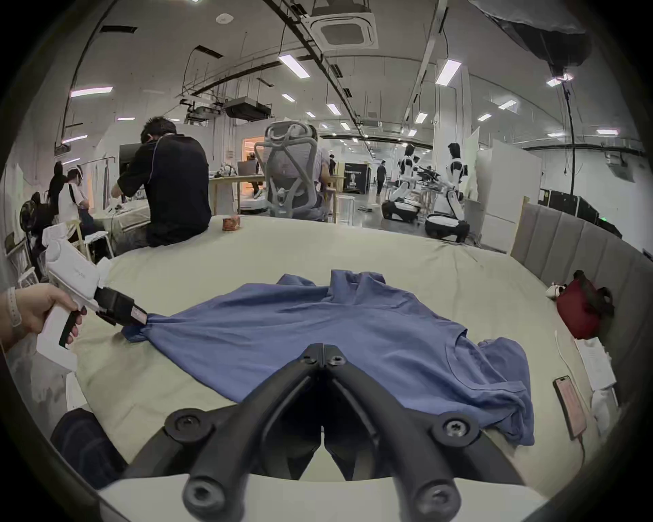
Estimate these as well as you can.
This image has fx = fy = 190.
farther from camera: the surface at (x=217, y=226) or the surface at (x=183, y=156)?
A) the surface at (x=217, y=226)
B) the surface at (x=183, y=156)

A)

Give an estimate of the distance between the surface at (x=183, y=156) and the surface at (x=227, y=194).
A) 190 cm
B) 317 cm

A)

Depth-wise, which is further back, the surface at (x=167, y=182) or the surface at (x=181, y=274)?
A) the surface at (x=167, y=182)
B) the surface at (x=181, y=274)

A)

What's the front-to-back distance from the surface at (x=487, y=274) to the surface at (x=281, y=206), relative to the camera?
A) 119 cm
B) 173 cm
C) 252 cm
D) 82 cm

D)

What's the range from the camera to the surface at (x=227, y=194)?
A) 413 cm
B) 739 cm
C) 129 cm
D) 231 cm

D)

